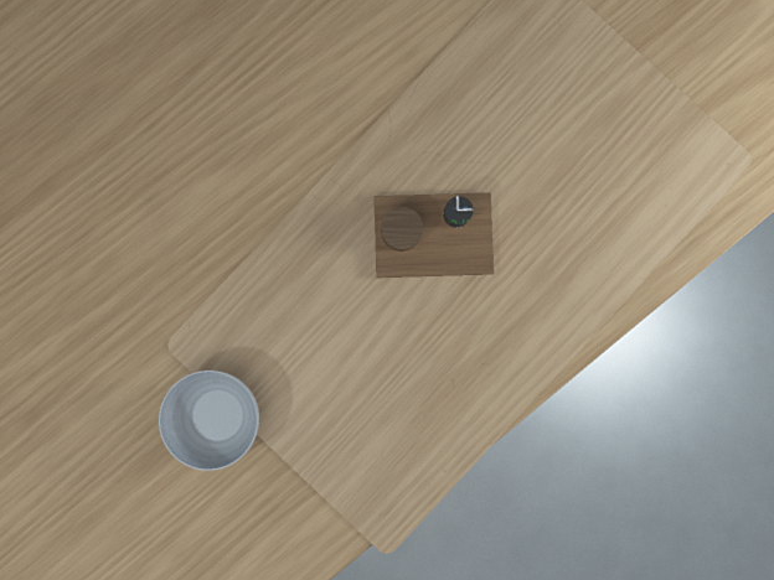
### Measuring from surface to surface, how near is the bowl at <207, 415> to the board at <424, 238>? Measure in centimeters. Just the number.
15

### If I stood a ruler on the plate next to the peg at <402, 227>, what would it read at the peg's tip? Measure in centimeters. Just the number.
2

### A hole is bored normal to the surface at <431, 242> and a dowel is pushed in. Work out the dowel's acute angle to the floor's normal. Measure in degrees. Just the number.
0

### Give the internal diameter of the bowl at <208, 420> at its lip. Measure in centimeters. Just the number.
8

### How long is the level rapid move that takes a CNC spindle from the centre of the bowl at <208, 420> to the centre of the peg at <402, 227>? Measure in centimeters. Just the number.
23

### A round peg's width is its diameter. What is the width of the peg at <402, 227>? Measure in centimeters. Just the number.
4

